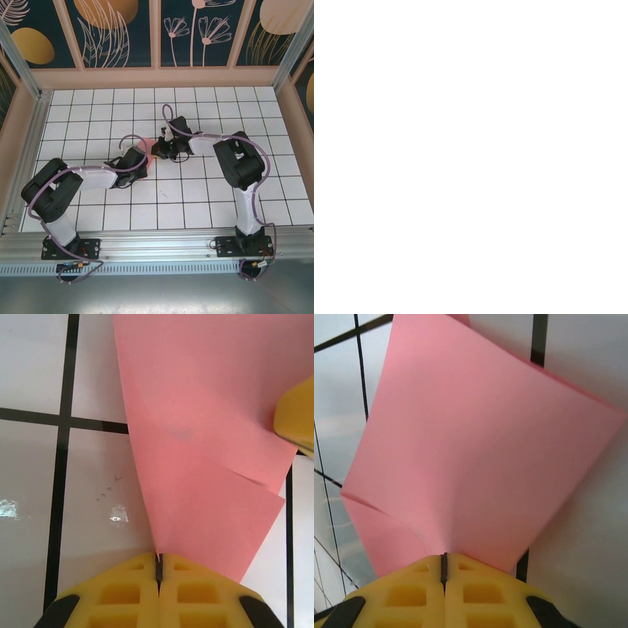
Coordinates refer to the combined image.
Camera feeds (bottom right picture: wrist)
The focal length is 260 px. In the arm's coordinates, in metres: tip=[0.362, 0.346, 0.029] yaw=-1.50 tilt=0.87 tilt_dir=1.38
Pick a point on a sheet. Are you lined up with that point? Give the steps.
Sheet: at (479, 457)
Going straight down, the gripper lands at: (474, 552)
Error right in the image ≈ 0.011 m
Error up in the image ≈ 0.041 m
Image right, in the arm's axes = (cos(yaw), sin(yaw)) = (cos(-1.50), sin(-1.50)) = (0.071, -0.997)
Image up, in the arm's axes = (-sin(yaw), cos(yaw)) = (0.997, 0.071)
Move = error right × image right + error up × image up = 0.011 × (0.071, -0.997) + 0.041 × (0.997, 0.071) = (0.042, -0.008) m
Target = tip + move = (0.362, 0.346) + (0.042, -0.008) = (0.404, 0.338) m
Length of the move = √(0.042² + (-0.008)²) = 0.043 m
Lined up (within 0.02 m)? 0.043 ≥ 0.02, so no
